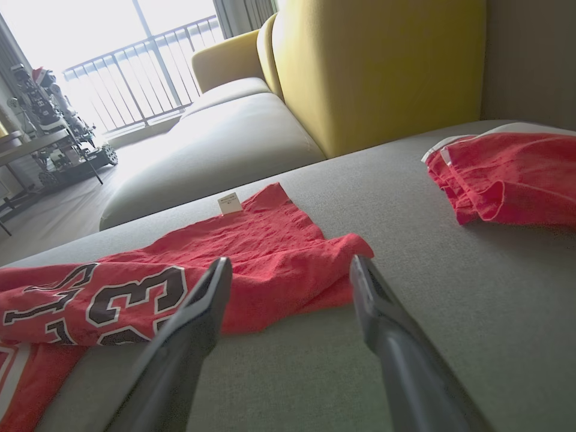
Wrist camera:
The spot at <381, 335> has a depth from the camera of eight centimetres.
The camera sees the spot at <512, 128> at a depth of thirty centimetres.
The estimated distance from the spot at <384, 21> to the spot at <108, 102> is three hundred sixty-six centimetres.
Relative to the camera, the spot at <108, 102> sits at a depth of three hundred thirty centimetres.
The camera is separated from the spot at <384, 21> by fifty centimetres.
The spot at <180, 34> has a depth from the camera of three hundred five centimetres.
The additional distance from the camera to the spot at <206, 66>, beyond the spot at <266, 286>, is two hundred twenty-one centimetres.
distance from the spot at <512, 128> to the spot at <266, 286> is roughly twenty-nine centimetres
